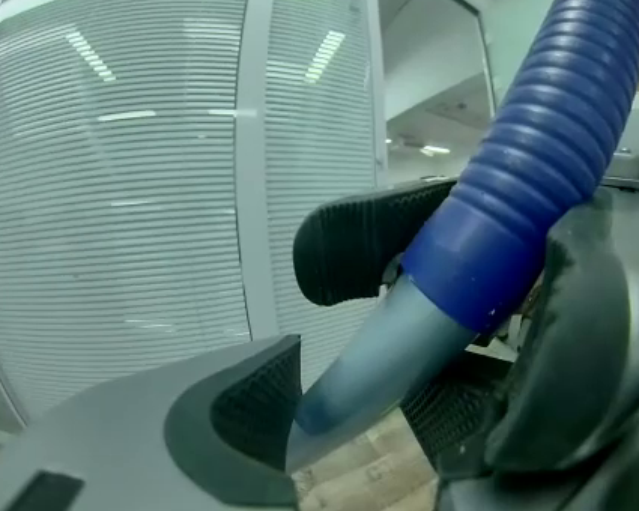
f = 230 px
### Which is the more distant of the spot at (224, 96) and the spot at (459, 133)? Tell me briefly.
The spot at (459, 133) is further.

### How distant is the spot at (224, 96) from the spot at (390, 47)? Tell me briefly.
About 329.0 cm, straight-line.

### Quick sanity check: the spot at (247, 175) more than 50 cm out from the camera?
Yep

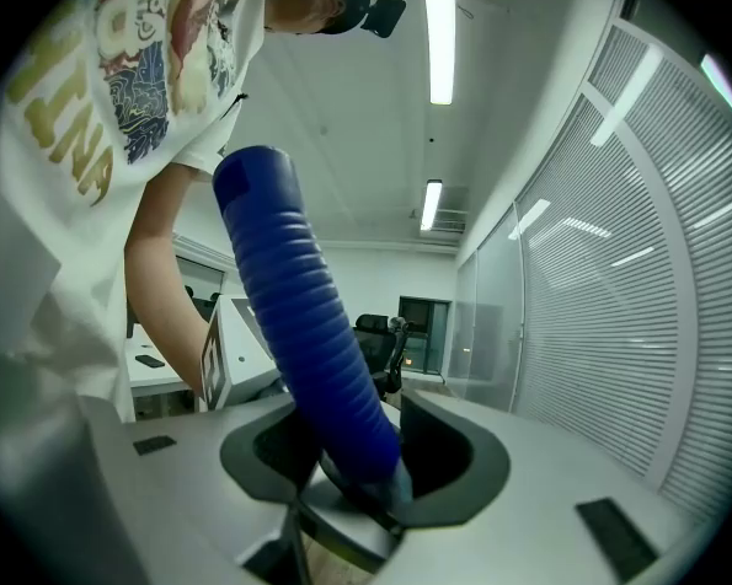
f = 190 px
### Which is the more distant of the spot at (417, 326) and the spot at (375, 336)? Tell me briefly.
The spot at (417, 326) is further.

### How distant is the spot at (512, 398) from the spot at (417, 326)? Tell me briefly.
About 319.2 cm, straight-line.

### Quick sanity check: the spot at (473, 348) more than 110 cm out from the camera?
Yep

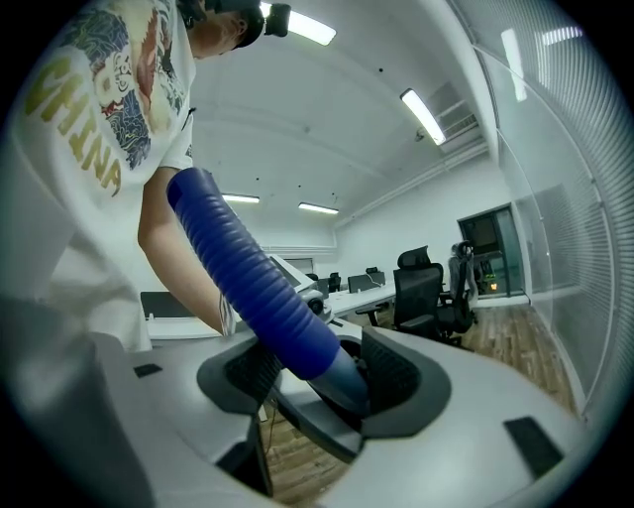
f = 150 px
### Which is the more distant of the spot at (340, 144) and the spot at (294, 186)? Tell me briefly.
The spot at (294, 186) is further.

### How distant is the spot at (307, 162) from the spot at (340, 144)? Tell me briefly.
About 82.3 cm, straight-line.

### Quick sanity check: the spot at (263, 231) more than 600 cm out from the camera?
Nope

